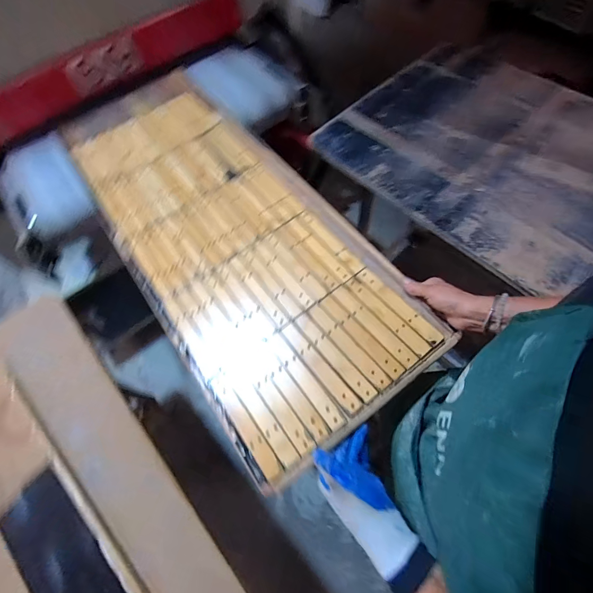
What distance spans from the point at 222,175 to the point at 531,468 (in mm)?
753

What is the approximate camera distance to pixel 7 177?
2.856 feet

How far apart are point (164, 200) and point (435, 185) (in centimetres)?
63.8

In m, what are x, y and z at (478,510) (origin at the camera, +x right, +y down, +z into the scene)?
(0.135, 0.159, 0.237)

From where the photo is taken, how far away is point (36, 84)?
86.2 cm

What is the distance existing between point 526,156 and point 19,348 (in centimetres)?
131.9

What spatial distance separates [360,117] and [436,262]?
96.6 centimetres

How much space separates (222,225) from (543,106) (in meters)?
0.904

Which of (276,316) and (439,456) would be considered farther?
(276,316)

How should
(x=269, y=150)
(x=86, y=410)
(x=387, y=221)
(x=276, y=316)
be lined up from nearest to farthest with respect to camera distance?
(x=276, y=316), (x=86, y=410), (x=269, y=150), (x=387, y=221)

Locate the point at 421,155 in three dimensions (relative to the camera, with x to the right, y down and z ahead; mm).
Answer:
(317, -358, 807)

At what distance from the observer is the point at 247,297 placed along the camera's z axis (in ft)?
1.962

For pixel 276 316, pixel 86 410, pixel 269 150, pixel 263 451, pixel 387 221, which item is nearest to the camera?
pixel 263 451

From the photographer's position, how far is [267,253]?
636mm

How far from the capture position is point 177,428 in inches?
51.98

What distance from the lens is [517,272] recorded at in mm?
644

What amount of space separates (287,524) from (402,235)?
1.389m

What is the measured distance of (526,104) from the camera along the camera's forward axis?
2.808ft

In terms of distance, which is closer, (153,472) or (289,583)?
(153,472)

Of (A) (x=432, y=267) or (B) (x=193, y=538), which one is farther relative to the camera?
(A) (x=432, y=267)

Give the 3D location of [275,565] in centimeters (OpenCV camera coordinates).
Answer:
(-8.2, 102.7, 121.2)

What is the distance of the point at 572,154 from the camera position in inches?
30.38

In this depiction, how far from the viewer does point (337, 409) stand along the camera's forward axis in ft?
1.634
